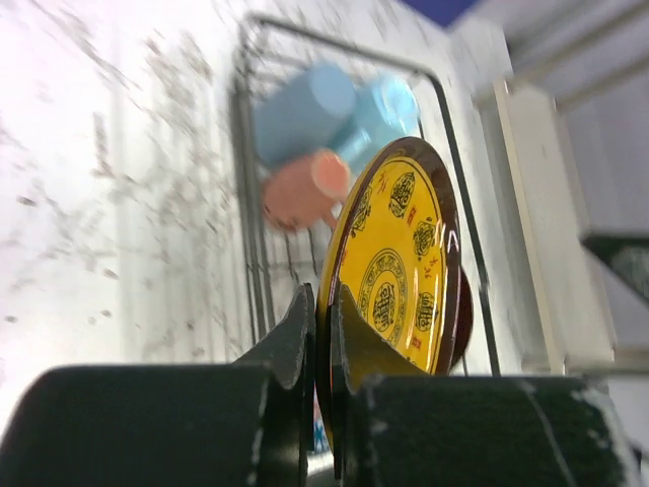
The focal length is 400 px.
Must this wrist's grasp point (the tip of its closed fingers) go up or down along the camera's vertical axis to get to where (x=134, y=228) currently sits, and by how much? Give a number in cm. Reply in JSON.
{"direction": "up", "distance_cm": 3.3}

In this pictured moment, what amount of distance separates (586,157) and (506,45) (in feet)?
0.991

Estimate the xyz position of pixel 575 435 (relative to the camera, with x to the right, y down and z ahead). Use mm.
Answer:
(19, 15, 31)

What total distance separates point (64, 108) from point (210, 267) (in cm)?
19.1

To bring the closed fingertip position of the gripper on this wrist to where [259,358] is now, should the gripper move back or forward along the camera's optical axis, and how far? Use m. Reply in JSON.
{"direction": "back", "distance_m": 0.068}

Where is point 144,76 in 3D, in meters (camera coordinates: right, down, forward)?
(-0.187, -0.169, 0.396)

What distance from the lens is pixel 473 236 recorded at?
2.044ft

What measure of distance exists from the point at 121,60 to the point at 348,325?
0.408 metres

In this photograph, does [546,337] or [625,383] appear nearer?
[546,337]

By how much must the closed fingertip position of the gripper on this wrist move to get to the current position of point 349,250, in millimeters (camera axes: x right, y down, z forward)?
(10, -16, 17)

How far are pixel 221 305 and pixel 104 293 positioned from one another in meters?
0.102

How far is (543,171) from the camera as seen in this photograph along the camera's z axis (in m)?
0.666

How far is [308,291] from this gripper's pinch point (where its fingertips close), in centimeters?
1.6

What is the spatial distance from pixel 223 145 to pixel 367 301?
0.307m

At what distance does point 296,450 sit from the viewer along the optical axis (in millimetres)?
63

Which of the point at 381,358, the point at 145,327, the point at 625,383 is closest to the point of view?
the point at 381,358

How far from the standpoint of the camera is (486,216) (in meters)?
0.659

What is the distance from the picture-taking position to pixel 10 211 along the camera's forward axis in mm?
313

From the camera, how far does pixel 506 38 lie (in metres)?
0.851

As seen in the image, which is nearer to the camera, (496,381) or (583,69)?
(496,381)

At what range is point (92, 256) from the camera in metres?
0.337

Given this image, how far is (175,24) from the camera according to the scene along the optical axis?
427mm

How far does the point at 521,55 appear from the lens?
86.3cm

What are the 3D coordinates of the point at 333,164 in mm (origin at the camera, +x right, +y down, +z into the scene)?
(2, -72, 358)

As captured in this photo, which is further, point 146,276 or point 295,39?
point 295,39

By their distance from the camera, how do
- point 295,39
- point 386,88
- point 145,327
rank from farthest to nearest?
point 295,39, point 386,88, point 145,327

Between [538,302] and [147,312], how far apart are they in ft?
1.754
